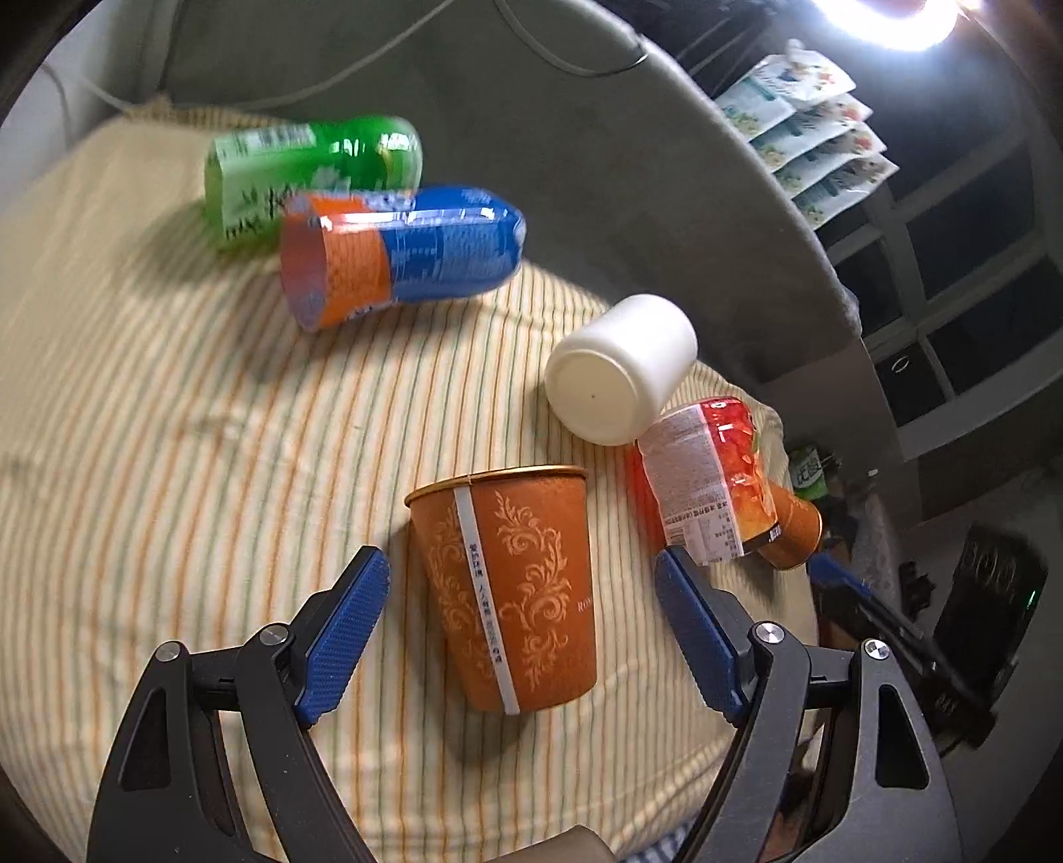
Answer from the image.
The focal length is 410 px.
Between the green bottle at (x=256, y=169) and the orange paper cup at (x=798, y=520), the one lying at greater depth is the orange paper cup.
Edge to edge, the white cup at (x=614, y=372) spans 6 centimeters.
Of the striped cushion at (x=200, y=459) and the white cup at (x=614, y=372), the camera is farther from the white cup.
